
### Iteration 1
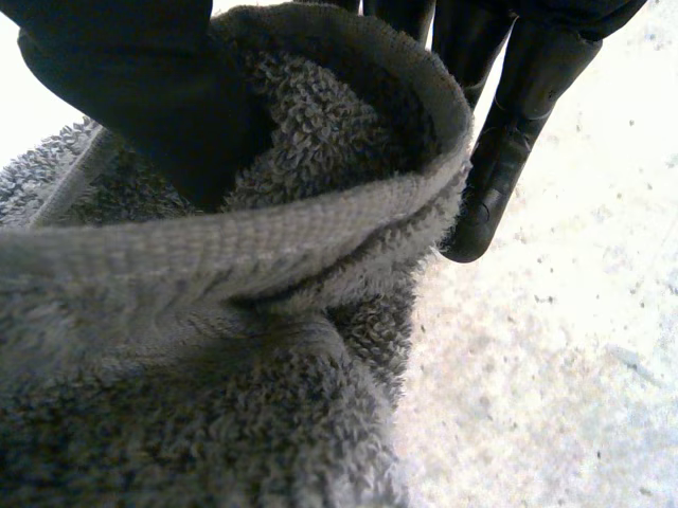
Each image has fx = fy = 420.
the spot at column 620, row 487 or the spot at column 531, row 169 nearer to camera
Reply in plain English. Between the spot at column 620, row 487 and the spot at column 531, row 169, the one that comes first in depth is the spot at column 620, row 487.
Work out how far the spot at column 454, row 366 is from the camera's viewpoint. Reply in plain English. The range from the camera to the spot at column 454, row 366 is 589 mm.

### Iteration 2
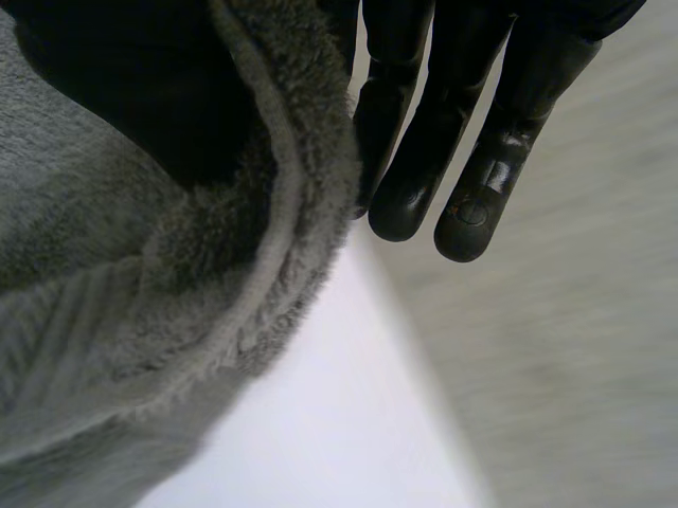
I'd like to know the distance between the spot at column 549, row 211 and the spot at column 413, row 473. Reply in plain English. Going straight from the spot at column 549, row 211 to the spot at column 413, row 473 covers 378 mm.

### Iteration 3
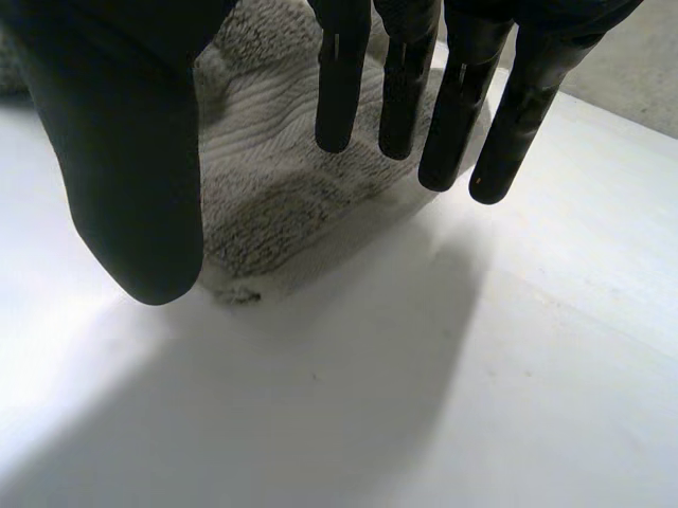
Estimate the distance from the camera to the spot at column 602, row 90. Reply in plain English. The z-distance from the camera to the spot at column 602, row 90 is 578 mm.
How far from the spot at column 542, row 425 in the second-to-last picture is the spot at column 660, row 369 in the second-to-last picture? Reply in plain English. The distance of the spot at column 660, row 369 in the second-to-last picture from the spot at column 542, row 425 in the second-to-last picture is about 157 mm.

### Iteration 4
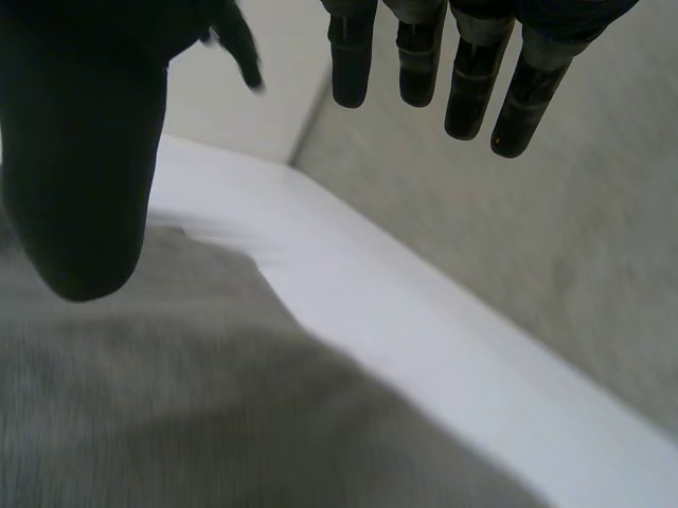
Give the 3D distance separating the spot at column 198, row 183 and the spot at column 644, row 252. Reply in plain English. The spot at column 644, row 252 lies at a distance from the spot at column 198, row 183 of about 595 mm.

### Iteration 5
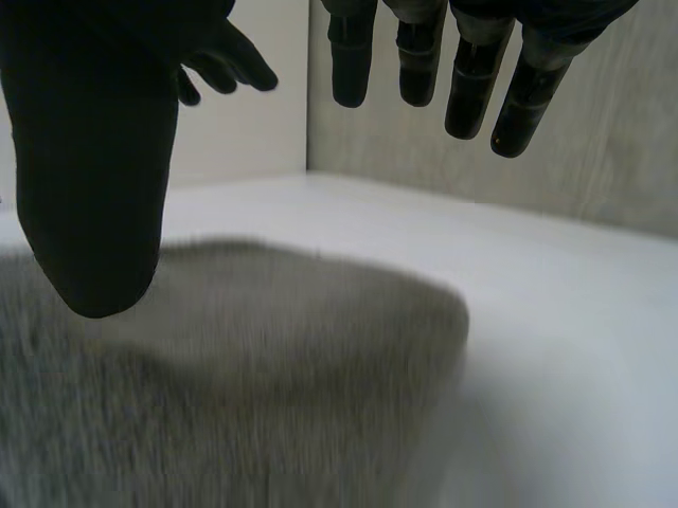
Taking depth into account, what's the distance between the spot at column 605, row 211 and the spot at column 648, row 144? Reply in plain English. The distance separating the spot at column 605, row 211 and the spot at column 648, row 144 is roughly 97 mm.
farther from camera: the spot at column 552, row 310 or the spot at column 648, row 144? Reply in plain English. Of the spot at column 552, row 310 and the spot at column 648, row 144, the camera is farther from the spot at column 648, row 144.
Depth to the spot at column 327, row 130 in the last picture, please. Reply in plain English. The estimated depth of the spot at column 327, row 130 in the last picture from the camera is 898 mm.
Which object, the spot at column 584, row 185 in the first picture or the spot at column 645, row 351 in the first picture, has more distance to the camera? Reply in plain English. Depth comparison of the spot at column 584, row 185 in the first picture and the spot at column 645, row 351 in the first picture: the farther is the spot at column 584, row 185 in the first picture.
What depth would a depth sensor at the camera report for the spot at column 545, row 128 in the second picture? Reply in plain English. The camera sees the spot at column 545, row 128 in the second picture at a depth of 542 mm.
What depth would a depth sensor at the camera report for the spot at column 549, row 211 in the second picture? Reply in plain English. In camera coordinates, the spot at column 549, row 211 in the second picture has a depth of 545 mm.
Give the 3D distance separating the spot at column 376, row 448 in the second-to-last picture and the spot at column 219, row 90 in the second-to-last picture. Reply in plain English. The segment joining the spot at column 376, row 448 in the second-to-last picture and the spot at column 219, row 90 in the second-to-last picture has a length of 663 mm.
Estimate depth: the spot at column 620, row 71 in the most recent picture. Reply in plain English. The spot at column 620, row 71 in the most recent picture has a depth from the camera of 533 mm.
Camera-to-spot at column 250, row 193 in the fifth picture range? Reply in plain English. The depth of the spot at column 250, row 193 in the fifth picture is 689 mm.
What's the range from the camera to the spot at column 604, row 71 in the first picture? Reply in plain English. The distance from the camera to the spot at column 604, row 71 in the first picture is 686 mm.
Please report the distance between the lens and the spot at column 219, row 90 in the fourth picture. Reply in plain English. The spot at column 219, row 90 in the fourth picture has a depth from the camera of 736 mm.
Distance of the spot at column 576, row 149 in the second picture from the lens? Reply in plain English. The picture puts the spot at column 576, row 149 in the second picture at a depth of 527 mm.
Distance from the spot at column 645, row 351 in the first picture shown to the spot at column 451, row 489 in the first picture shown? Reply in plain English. As the crow flies, the spot at column 451, row 489 in the first picture shown to the spot at column 645, row 351 in the first picture shown is 311 mm.
